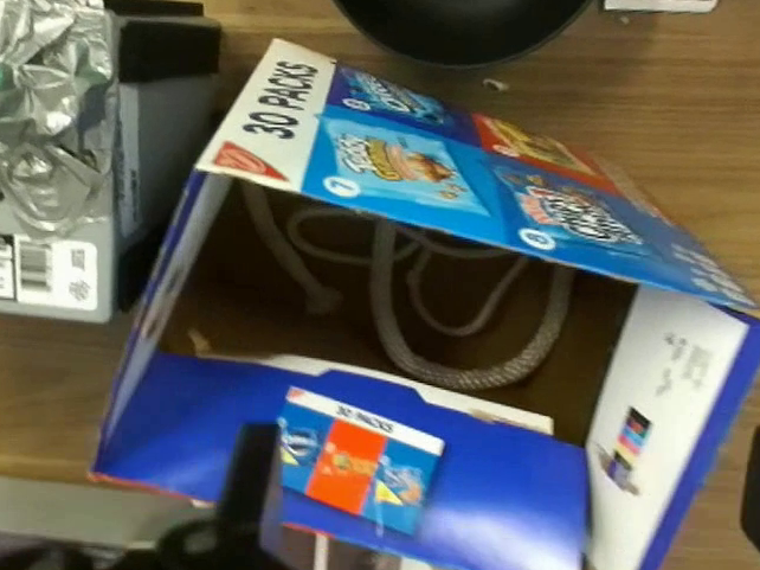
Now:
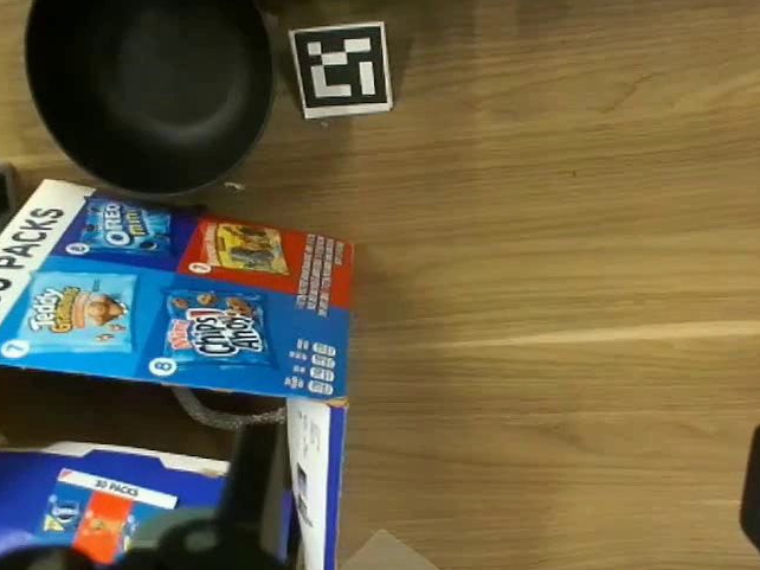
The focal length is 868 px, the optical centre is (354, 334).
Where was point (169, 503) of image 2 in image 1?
[434, 446]
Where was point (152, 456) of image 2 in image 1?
[407, 386]
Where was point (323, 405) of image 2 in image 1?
[737, 321]
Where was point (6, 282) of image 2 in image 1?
[291, 119]
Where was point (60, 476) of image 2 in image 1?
[290, 397]
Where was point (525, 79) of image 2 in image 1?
out of view
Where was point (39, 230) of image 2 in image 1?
[299, 80]
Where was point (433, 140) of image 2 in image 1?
[752, 56]
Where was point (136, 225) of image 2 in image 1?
[407, 98]
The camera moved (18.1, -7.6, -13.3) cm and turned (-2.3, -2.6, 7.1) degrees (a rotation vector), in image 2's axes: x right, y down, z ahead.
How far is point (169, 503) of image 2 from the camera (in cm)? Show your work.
Match in image 1: (434, 446)
Lens distortion: small
Corrected for the turn = (434, 446) rotated by (2.3, 2.6, -7.1) degrees = (485, 398)
Shift in x = 485 - 169 = 316 px
Pixels from centre = 485 - 354 = 131 px
Depth = (focal length * move right - pixels from centre * move ahead) / shift = (868 * 18.1 - 131 * (-13.3)) / 316 = (15710.8 - (-1742.3)) / 316 = 17453.1 / 316 = 55.2 cm
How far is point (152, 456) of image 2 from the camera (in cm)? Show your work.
Match in image 1: (407, 386)
Lens distortion: small
Corrected for the turn = (407, 386) rotated by (2.3, 2.6, -7.1) degrees = (450, 342)
Shift in x = 450 - 152 = 298 px
Pixels from centre = 450 - 354 = 96 px
Depth = (focal length * move right - pixels from centre * move ahead) / shift = (868 * 18.1 - 96 * (-13.3)) / 298 = (15710.8 - (-1276.8)) / 298 = 16987.6 / 298 = 57.0 cm
